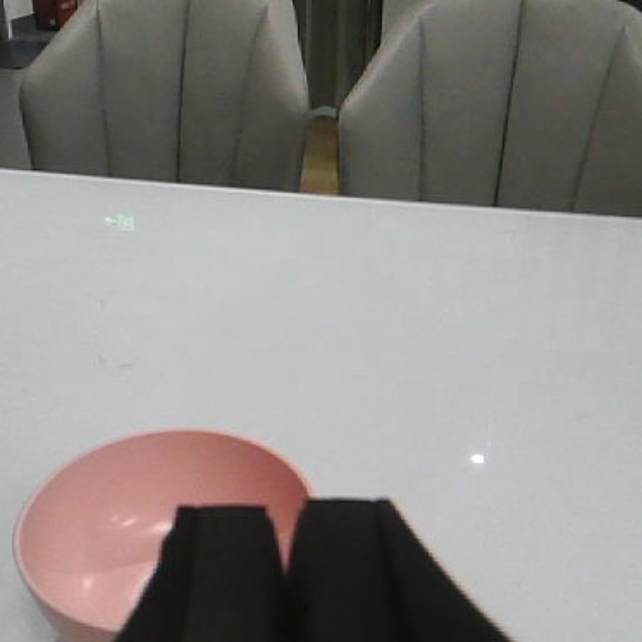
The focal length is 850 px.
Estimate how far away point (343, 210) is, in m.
0.879
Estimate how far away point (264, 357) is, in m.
0.620
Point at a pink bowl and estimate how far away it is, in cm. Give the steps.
Position in the image: (92, 530)
Endpoints: (30, 587), (278, 456)
Apparent size = √((278 − 30)² + (587 − 456)²) = 280 px
Real size ≈ 12.8 cm
Depth = focal length × real size ÷ apparent size = 850 × 12.8 ÷ 280 = 38.9 cm
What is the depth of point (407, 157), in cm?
125.0
